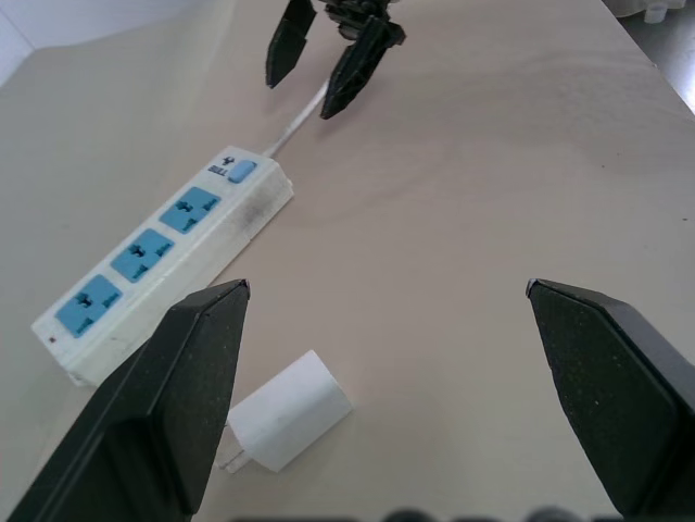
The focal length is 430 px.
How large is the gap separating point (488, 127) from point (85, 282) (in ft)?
0.930

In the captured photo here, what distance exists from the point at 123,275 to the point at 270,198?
104 millimetres

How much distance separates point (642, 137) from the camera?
0.250 meters

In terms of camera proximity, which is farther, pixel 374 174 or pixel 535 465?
pixel 374 174

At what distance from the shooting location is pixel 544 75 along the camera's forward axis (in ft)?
1.024

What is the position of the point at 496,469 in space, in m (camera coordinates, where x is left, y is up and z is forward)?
(-0.057, -0.080, 0.165)

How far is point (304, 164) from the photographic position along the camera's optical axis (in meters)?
0.323

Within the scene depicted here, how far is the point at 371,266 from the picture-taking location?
24.5cm

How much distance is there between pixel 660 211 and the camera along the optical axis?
21.6 centimetres

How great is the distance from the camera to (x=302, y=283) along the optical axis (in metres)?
0.252

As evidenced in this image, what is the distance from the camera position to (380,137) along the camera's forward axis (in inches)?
12.45

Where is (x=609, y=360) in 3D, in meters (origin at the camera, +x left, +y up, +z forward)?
(-0.044, -0.017, 0.072)

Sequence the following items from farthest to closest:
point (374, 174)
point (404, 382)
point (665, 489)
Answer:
1. point (374, 174)
2. point (404, 382)
3. point (665, 489)

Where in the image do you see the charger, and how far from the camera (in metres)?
(289, 411), 0.178 metres

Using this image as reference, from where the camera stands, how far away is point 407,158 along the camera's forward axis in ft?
0.967

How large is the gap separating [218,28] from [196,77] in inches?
5.19

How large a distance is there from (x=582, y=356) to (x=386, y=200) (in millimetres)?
204

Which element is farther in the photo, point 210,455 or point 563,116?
point 563,116

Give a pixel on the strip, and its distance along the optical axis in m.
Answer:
(163, 262), 0.257 m
